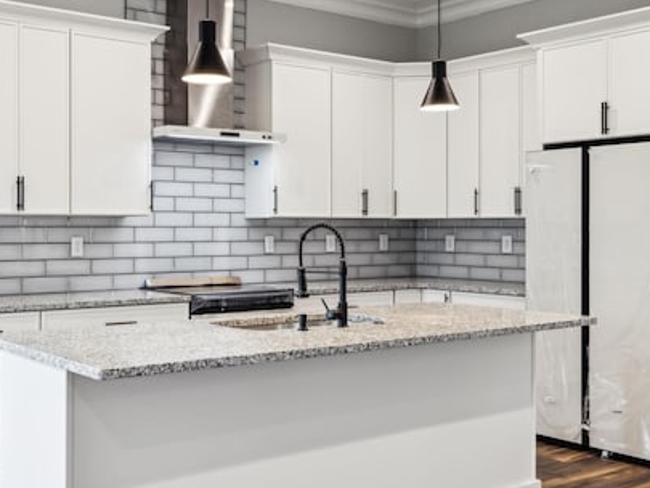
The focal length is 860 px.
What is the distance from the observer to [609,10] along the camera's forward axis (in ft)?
18.2

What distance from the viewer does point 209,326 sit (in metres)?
3.27

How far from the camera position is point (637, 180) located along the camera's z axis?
4.63m

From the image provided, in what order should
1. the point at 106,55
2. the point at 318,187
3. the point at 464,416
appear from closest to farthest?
1. the point at 464,416
2. the point at 106,55
3. the point at 318,187

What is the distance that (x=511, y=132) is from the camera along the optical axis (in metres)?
5.69

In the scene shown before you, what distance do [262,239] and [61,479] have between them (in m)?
3.41

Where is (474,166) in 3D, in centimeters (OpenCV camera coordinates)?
(100, -53, 589)

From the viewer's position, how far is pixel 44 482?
2.64m

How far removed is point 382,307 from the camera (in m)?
4.13

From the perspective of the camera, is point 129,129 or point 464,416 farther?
point 129,129

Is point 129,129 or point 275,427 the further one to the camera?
point 129,129

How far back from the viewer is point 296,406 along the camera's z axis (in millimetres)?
3091

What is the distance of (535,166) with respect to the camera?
16.7ft

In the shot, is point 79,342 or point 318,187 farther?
point 318,187

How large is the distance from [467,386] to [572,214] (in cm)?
165

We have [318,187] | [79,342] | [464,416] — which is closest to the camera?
[79,342]

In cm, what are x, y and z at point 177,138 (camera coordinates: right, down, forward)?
(-90, -64, 517)

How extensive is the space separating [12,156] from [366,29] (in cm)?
309

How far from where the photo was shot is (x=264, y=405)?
2996 mm

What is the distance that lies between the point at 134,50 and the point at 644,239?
9.65 feet

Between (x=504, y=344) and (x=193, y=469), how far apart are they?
160 cm

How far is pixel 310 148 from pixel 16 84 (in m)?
2.00

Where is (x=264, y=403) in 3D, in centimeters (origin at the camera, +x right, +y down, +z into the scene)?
(-21, 56, 300)
